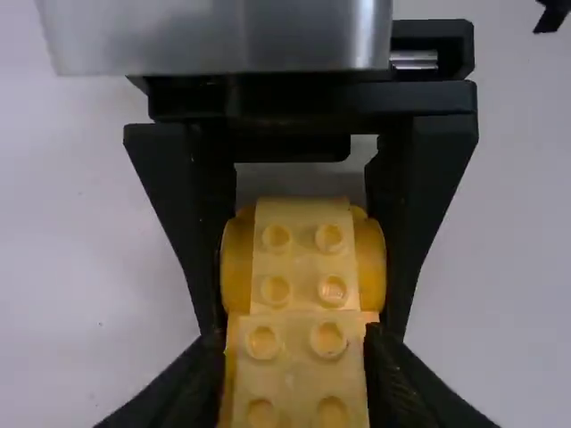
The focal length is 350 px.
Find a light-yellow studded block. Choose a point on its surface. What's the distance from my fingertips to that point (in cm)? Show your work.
Where the fingertips would meet: at (294, 343), depth ≈ 9.5 cm
Light-yellow studded block: at (300, 374), depth ≈ 8.3 cm
Forward = object depth - fingertip depth = 8.3 - 9.5 = -1.2 cm
Right of the fingertips ≈ 0.1 cm
Down from the fingertips ≈ 0.3 cm
Straight-line distance = √(forward² + right² + down²) = √((-1.2)² + 0.1² + 0.3²) = 1.2 cm
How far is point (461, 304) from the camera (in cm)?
14.0
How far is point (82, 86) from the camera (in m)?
0.200
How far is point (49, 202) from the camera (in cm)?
16.3
